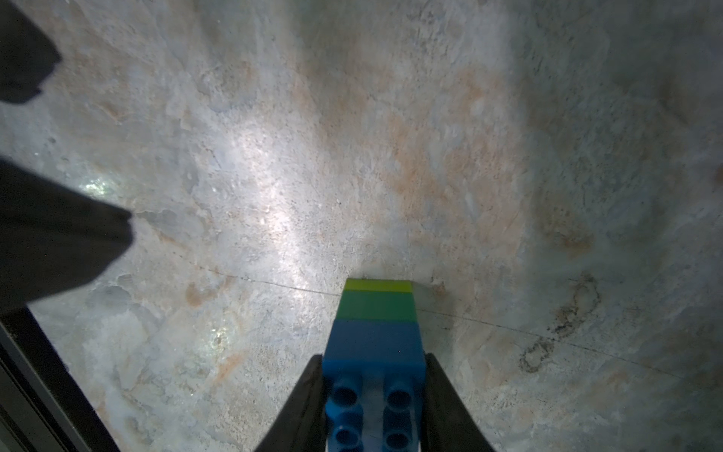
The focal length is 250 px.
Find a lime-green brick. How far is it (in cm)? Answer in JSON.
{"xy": [377, 285], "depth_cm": 11.7}
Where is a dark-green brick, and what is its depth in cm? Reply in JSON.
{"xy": [377, 307], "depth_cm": 10.7}
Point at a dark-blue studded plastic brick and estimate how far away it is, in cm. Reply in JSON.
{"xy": [373, 339], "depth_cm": 9.2}
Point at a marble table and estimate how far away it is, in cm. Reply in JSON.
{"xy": [274, 156], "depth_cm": 10.4}
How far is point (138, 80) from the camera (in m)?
0.097
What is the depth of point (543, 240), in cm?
11.1
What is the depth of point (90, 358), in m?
0.141
